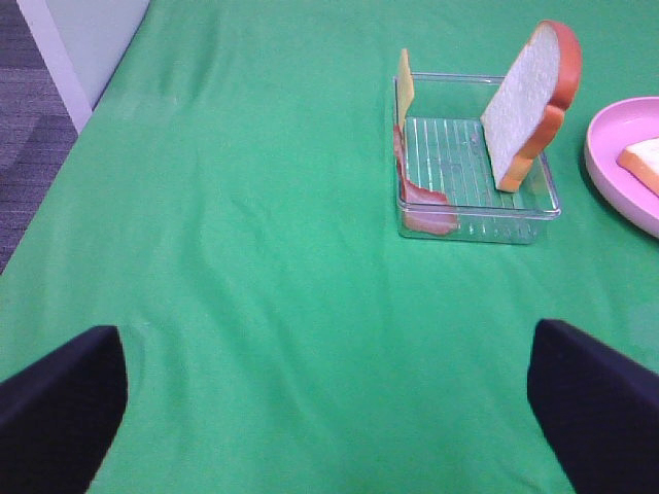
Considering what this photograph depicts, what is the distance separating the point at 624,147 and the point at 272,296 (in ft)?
1.319

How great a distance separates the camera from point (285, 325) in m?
0.402

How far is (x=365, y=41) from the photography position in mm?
672

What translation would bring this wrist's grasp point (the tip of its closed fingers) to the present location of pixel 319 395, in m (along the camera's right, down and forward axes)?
(-0.006, 0.092, 0.246)

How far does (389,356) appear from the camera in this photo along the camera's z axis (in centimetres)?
38.7

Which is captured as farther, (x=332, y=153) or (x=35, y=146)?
(x=35, y=146)

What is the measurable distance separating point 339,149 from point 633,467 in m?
0.469

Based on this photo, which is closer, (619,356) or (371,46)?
(619,356)

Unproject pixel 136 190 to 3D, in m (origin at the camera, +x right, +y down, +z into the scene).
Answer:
(-0.184, -0.033, 0.493)

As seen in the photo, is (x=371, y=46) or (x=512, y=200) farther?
(x=371, y=46)

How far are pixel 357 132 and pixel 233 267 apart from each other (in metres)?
0.215

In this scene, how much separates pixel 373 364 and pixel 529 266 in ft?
0.556

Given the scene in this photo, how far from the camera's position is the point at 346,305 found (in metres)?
0.415

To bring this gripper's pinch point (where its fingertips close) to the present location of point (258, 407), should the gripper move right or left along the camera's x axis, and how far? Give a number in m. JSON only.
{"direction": "left", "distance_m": 0.048}

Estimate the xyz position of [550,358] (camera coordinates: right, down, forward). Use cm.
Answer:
(4.9, 2.9, 11.2)

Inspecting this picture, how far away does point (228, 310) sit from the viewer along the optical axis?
41.0cm

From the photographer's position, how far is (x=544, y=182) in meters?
0.467

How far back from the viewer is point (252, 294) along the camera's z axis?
0.419m

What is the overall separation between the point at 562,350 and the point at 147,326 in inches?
13.93

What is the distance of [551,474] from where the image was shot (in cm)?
33.6

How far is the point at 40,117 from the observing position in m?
1.766

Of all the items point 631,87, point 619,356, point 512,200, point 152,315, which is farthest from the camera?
point 631,87

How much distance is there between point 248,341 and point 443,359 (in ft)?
0.490

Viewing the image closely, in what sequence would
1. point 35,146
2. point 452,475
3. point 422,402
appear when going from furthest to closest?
point 35,146 → point 422,402 → point 452,475

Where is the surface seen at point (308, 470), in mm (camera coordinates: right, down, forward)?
(-13, 161, 335)

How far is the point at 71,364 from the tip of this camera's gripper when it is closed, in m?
0.054

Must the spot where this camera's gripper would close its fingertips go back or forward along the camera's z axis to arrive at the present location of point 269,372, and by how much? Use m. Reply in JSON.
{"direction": "forward", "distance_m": 0.257}
